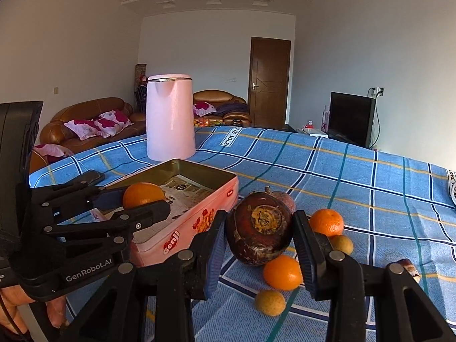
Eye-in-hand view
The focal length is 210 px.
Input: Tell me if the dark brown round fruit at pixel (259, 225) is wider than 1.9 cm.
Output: yes
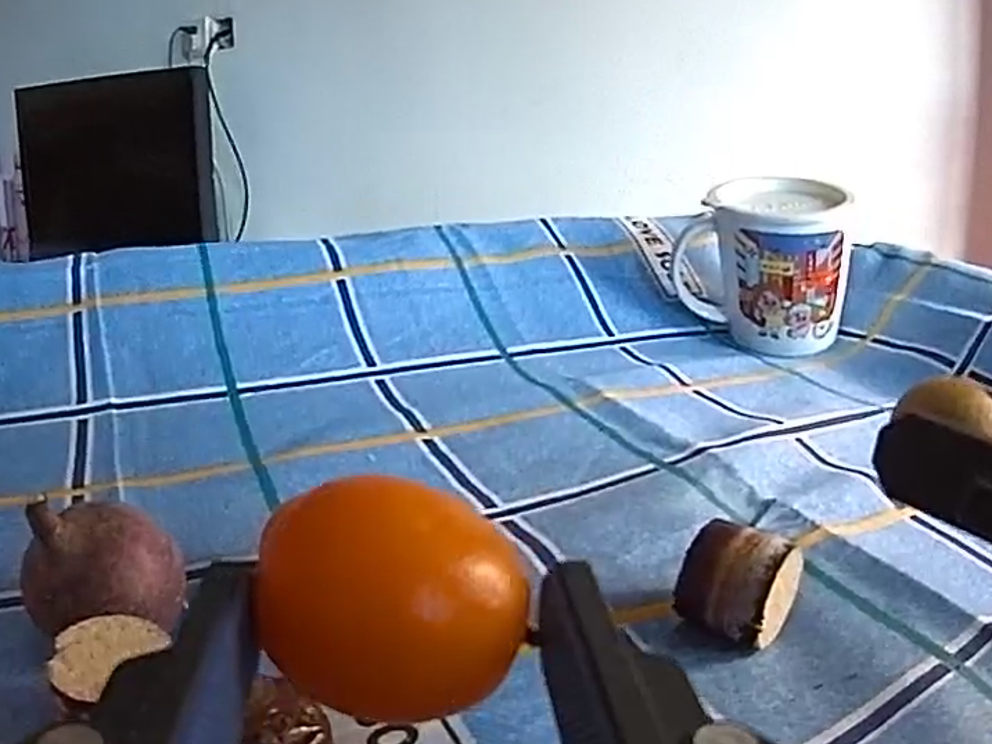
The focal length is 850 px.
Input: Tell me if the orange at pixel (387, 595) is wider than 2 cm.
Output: yes
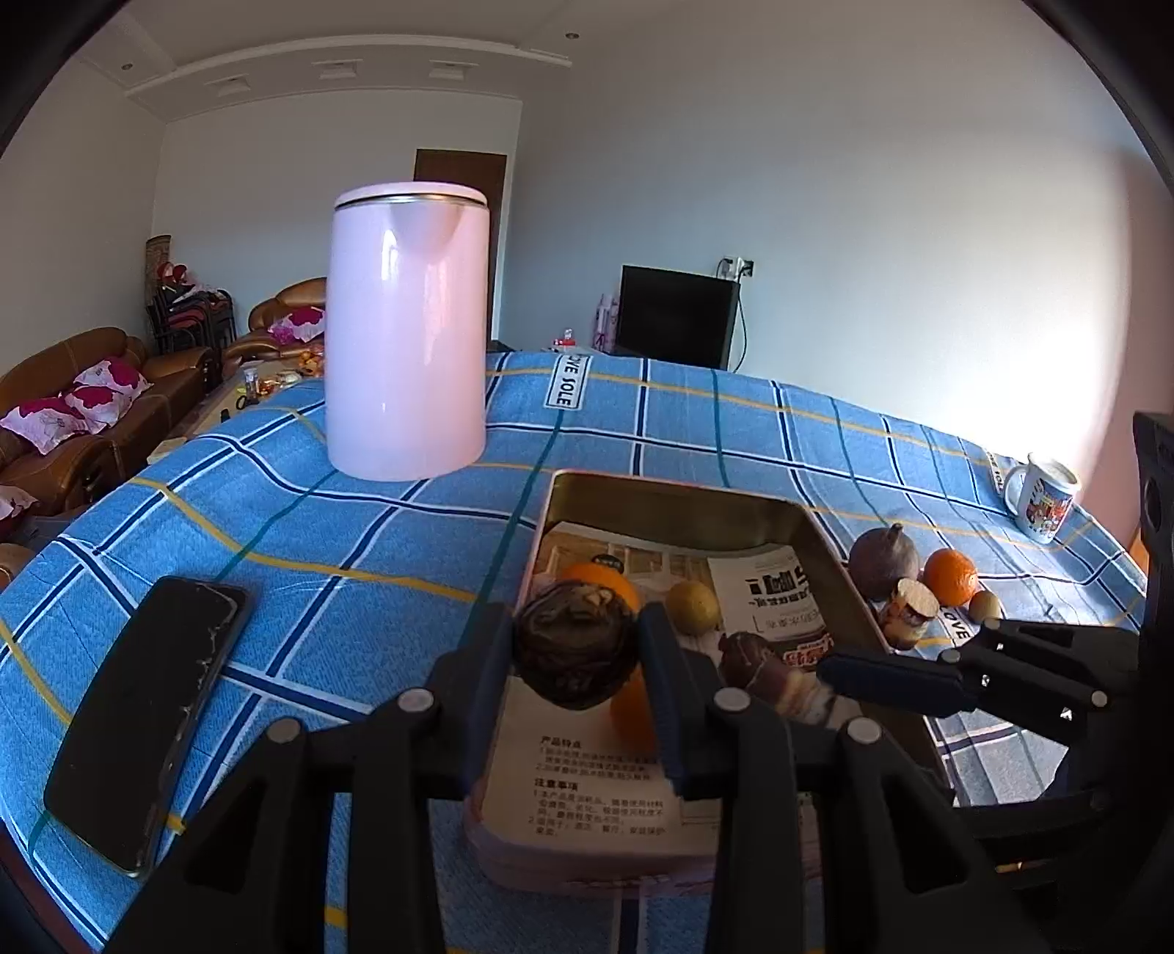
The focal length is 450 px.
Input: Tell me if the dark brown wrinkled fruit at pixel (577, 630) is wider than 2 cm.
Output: yes
